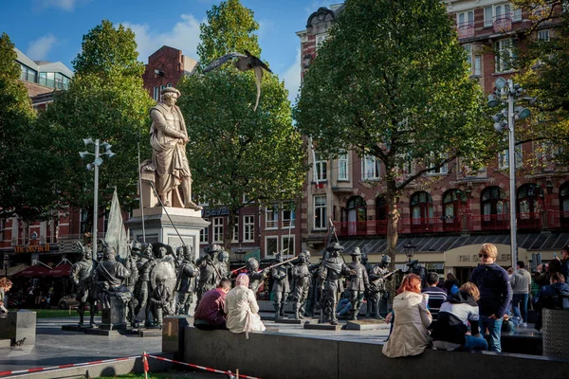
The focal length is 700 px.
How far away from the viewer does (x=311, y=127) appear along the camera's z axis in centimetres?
3083

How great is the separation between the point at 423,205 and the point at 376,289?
2444 centimetres

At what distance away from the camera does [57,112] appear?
41.0m

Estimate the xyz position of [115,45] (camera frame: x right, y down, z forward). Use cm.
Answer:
(-1055, -895, 4388)

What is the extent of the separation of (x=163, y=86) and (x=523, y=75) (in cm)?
3583

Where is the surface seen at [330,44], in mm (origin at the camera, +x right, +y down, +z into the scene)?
(2013, -6370, 30812)

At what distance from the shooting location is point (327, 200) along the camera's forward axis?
47.1 meters

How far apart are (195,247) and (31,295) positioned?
28.0 m

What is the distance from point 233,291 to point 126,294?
6410mm

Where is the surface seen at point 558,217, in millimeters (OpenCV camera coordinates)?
(15033, 1537, 38688)

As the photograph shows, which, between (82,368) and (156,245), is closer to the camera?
(82,368)

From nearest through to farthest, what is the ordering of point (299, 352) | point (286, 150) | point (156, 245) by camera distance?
point (299, 352)
point (156, 245)
point (286, 150)

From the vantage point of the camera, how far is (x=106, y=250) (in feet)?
53.6

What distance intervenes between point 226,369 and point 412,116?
66.2ft

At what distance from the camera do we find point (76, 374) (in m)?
9.42

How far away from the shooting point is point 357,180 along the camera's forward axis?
4688 cm

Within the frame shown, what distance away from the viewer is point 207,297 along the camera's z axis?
10.9 meters

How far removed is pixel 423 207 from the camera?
44.1m

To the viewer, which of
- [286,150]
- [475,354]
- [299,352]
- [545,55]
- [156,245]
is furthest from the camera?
[286,150]

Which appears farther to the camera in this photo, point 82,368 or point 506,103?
point 506,103

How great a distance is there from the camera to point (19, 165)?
39.7 m

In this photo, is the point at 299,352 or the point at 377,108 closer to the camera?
the point at 299,352

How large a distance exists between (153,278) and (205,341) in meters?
4.91
